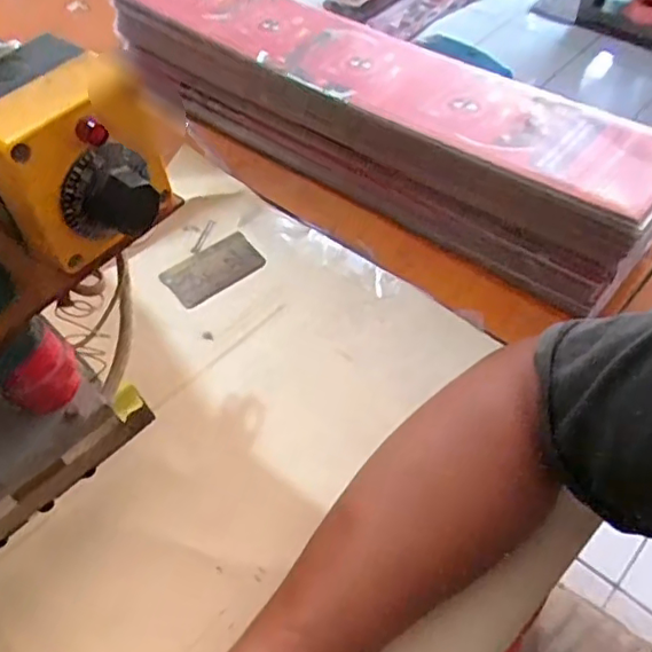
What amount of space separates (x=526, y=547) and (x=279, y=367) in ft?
0.71

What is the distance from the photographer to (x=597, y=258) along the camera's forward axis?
0.47 meters

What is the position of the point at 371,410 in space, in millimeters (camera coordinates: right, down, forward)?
(33, 60, 469)

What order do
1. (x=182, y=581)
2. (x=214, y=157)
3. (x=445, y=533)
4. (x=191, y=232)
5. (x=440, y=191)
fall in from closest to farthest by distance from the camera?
(x=445, y=533), (x=182, y=581), (x=440, y=191), (x=191, y=232), (x=214, y=157)

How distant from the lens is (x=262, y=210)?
590 millimetres

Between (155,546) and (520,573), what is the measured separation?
224mm

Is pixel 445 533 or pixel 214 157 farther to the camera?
pixel 214 157

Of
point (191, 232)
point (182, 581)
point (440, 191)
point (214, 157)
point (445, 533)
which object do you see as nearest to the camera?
point (445, 533)

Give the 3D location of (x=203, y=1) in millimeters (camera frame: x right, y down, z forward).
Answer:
(-117, -311, 636)

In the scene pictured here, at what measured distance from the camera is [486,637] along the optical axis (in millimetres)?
376

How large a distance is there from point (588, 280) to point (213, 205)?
316mm

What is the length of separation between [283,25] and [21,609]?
52.2 centimetres

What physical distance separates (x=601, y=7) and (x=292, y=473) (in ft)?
7.76

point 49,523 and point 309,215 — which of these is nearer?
point 49,523

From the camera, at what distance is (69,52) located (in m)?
0.31

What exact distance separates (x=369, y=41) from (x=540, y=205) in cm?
23.2

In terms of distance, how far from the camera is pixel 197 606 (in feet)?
1.31

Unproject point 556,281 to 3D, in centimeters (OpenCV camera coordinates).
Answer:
(17.5, -3.4, 49.7)

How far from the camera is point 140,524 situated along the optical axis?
0.42m

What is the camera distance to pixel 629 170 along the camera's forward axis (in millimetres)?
455

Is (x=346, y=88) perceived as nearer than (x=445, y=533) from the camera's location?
No

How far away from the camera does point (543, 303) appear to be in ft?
1.69

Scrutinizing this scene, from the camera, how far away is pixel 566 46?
90.86 inches
